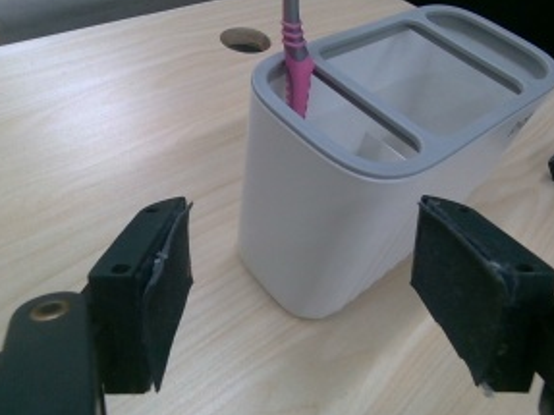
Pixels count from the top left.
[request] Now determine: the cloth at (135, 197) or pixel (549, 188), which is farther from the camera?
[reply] No cloth visible
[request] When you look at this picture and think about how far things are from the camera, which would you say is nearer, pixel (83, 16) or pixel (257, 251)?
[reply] Pixel (257, 251)
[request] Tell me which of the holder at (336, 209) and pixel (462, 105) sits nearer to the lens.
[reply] The holder at (336, 209)
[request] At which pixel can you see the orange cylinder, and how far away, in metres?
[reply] No orange cylinder in this image
